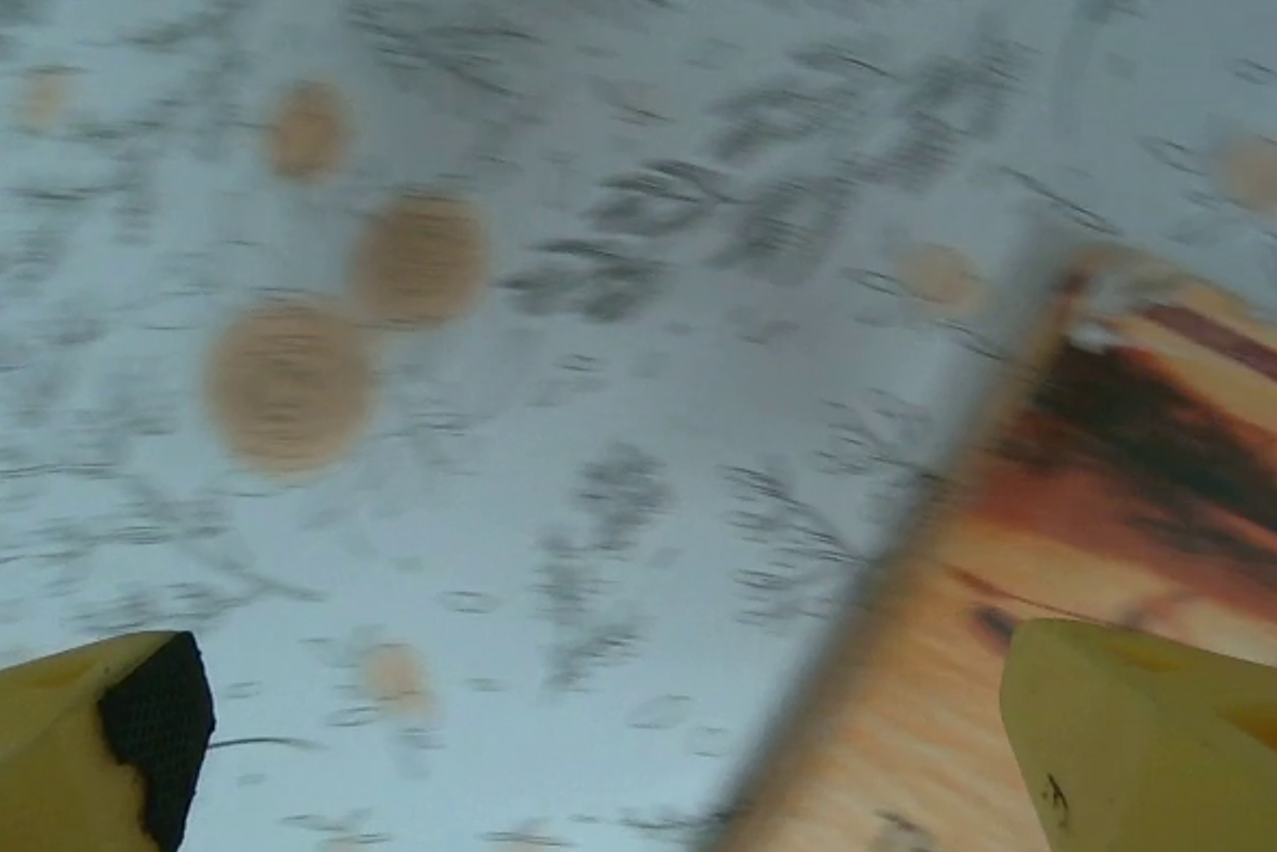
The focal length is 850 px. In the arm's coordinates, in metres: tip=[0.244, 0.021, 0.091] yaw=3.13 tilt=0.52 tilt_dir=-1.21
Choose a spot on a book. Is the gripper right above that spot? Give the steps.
Book: at (1113, 495)
Spot straight below the gripper: (677, 535)
Offset right in the picture ≈ 0.075 m
Offset up in the picture ≈ 0.011 m
Picture right, in the arm's axes = (cos(yaw), sin(yaw)) = (cos(3.13), sin(3.13)) = (-1.000, 0.012)
Picture up, in the arm's axes = (-sin(yaw), cos(yaw)) = (-0.012, -1.000)
Move = offset right × picture right + offset up × picture up = 0.075 × (-1.000, 0.012) + 0.011 × (-0.012, -1.000) = (-0.075, -0.010) m
Goal = tip + move = (0.244, 0.021) + (-0.075, -0.010) = (0.169, 0.011) m
Distance to move = √((-0.075)² + (-0.010)²) = 0.076 m
Lined up (within 0.02 m)? 0.076 ≥ 0.02, so no
